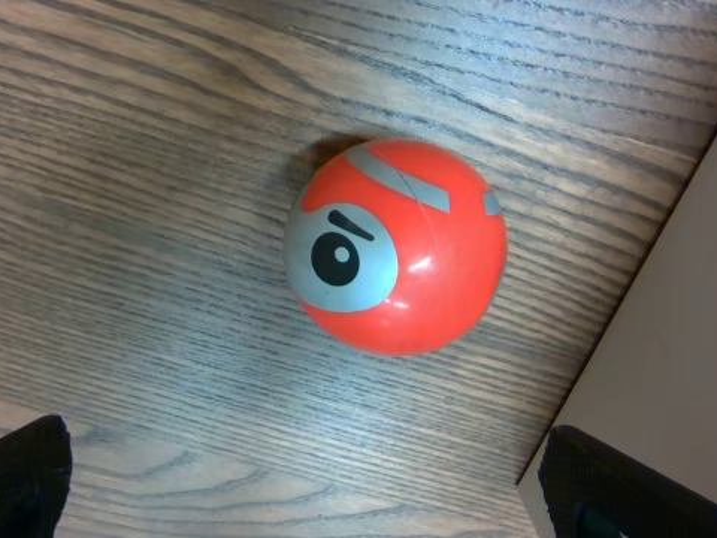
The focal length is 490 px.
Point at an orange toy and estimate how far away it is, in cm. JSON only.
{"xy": [395, 230], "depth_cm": 10.7}
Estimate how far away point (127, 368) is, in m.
0.187
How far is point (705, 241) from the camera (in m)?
0.141
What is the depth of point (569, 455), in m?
0.086
